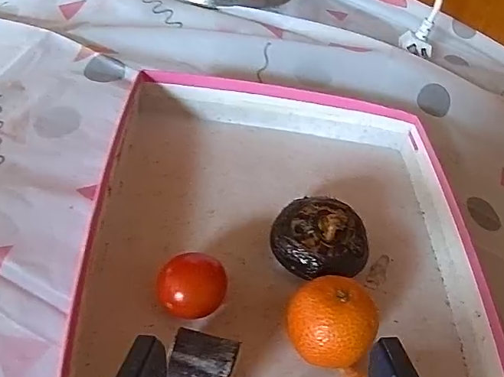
Q: Is the orange at pixel (330, 312) narrow enough for a parallel gripper with a 8 centimetres stroke? (Y/N)
A: Y
Q: The tomato at pixel (190, 284) doesn't move. Which way, right or left, does the dark fruit at pixel (317, 236) need to travel in the image to reach it?
A: Left
Q: In which horizontal direction must the orange at pixel (330, 312) be translated to be centred in the frame?
A: Left
Q: Up or down in the image: which way must the orange at pixel (330, 312) move to reach the dark fruit at pixel (317, 236)?
A: Up
